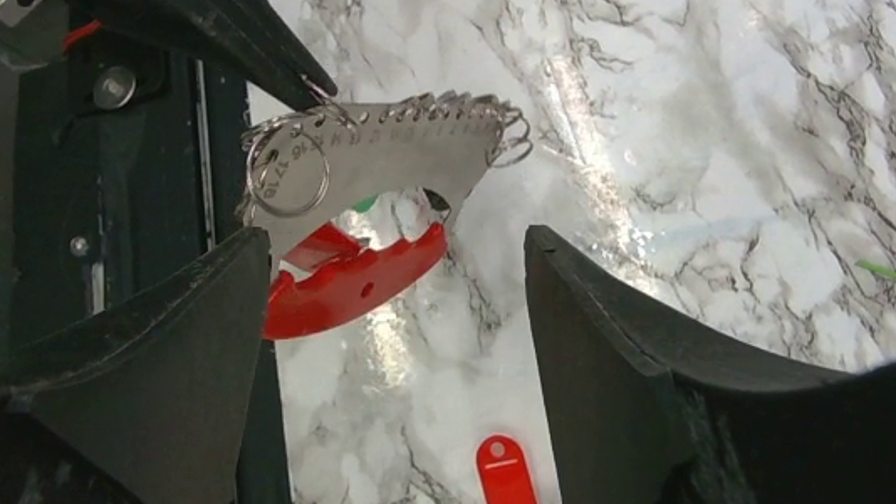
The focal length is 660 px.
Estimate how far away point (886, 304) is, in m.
0.287
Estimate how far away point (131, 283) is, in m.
0.376
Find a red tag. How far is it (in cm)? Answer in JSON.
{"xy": [500, 457], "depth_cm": 29.3}
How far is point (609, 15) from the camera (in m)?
0.364
